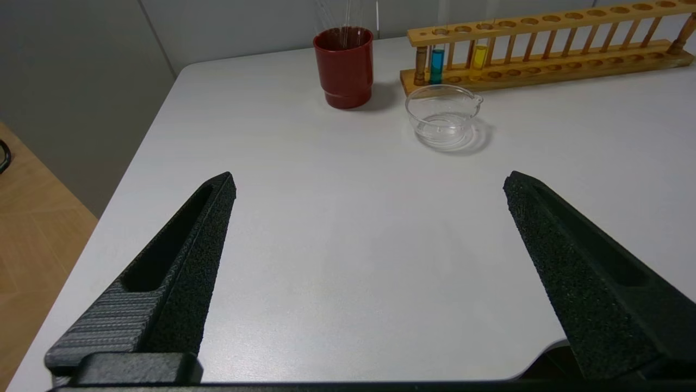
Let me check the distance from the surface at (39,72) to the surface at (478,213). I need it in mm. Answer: Approx. 852 mm.
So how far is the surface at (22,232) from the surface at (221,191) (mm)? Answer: Approx. 2162 mm.
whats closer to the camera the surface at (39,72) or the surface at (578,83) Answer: The surface at (578,83).
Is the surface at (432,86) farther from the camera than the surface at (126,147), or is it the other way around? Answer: The surface at (126,147).
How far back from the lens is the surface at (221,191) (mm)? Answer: Approx. 110 mm.
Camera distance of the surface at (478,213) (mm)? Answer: Approx. 351 mm.
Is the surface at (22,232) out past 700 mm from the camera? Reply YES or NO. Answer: YES.
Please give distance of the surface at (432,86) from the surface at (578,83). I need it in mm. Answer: Approx. 206 mm.
